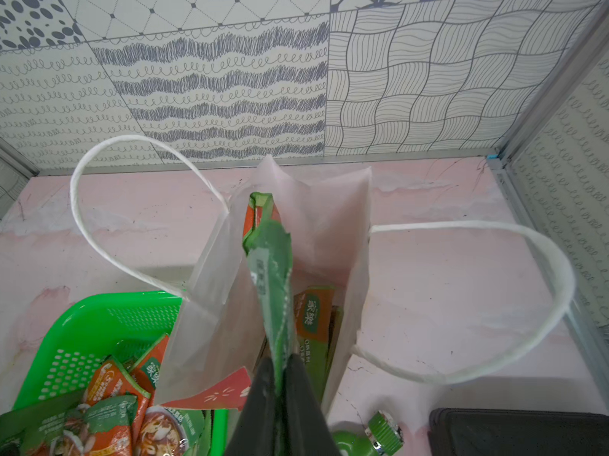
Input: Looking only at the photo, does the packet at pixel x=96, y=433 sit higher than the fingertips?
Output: no
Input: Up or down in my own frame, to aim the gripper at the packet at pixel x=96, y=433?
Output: down
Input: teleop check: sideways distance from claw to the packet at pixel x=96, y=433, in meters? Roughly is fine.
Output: 0.22 m left
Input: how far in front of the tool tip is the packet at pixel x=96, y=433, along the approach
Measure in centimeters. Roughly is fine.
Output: 10 cm
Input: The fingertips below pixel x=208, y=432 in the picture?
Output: no
